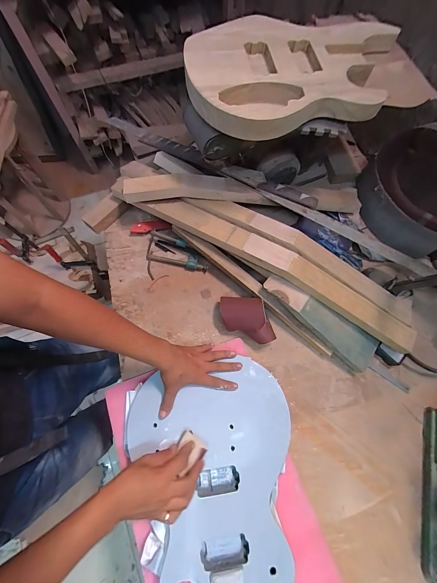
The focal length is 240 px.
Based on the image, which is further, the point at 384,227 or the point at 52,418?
the point at 384,227

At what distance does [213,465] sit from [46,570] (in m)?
0.26

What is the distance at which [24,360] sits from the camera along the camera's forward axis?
0.46m

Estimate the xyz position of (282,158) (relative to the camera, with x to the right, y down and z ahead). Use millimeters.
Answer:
(167, -348, 641)

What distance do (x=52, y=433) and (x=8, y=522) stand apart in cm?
12.3

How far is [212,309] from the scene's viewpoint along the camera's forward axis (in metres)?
0.64

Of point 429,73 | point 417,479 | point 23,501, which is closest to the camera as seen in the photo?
point 23,501

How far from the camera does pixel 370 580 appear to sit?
457 millimetres

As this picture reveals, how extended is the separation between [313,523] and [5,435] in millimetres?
576

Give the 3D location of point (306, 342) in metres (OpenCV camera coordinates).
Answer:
(0.219, 0.127, 0.611)

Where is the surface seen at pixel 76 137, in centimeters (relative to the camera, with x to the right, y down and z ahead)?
(-82.1, -89.0, 141.6)

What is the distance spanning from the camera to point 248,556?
42.3 cm

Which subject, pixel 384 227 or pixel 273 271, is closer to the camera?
pixel 273 271

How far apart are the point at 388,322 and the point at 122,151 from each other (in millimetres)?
1725

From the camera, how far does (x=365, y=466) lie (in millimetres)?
521

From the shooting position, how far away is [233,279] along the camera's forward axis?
63.8 centimetres

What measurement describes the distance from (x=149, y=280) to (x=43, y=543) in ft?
1.61

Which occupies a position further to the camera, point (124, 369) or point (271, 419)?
point (124, 369)

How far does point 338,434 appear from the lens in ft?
1.78

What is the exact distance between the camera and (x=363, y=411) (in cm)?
56.2

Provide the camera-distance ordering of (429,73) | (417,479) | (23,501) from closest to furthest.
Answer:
(23,501) < (417,479) < (429,73)

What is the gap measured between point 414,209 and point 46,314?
983 millimetres

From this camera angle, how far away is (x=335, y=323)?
58.0 cm
